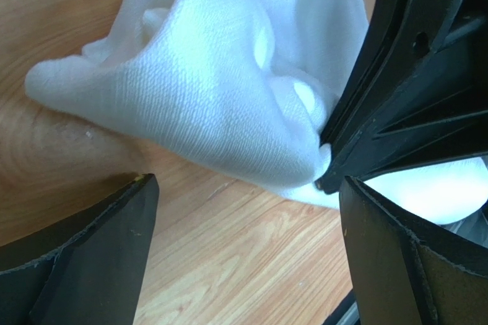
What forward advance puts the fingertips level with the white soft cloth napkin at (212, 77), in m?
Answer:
That'd be 0.015 m.
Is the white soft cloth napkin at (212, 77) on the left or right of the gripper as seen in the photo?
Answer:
Hmm, left.
